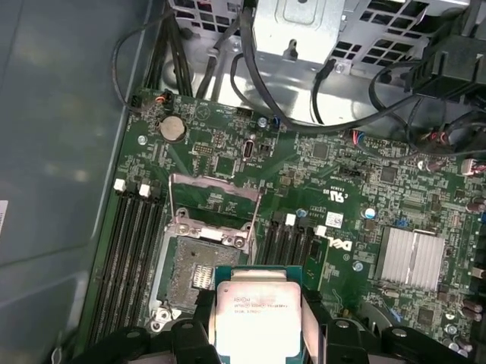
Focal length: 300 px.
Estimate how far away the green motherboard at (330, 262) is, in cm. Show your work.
Physical size ≈ 30.0 cm
Edges: (104, 218), (468, 290)
Apparent size = sqrt((468 - 104)^2 + (290 - 218)^2) = 371 px
Distance = focal length * physical size / apparent size = 300 * 30.0 / 371 = 24.3 cm
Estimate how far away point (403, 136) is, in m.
0.258
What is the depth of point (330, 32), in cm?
16.9
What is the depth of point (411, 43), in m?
0.217
